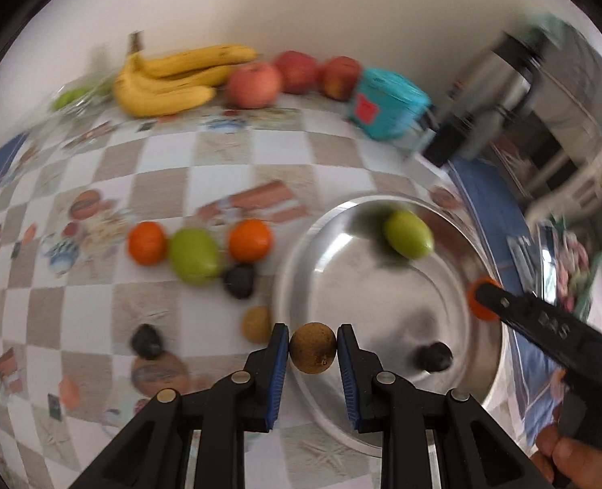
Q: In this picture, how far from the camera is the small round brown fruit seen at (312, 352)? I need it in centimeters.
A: Somewhere near 11.0 cm.
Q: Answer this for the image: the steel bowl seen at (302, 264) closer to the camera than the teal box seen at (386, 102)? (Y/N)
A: Y
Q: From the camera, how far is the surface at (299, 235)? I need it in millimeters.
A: Around 185 mm.
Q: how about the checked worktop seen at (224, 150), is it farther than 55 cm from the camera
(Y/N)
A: N
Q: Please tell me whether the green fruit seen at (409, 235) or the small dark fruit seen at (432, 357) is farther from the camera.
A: The green fruit sits farther back.
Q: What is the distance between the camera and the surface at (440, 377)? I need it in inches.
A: 7.1 in.
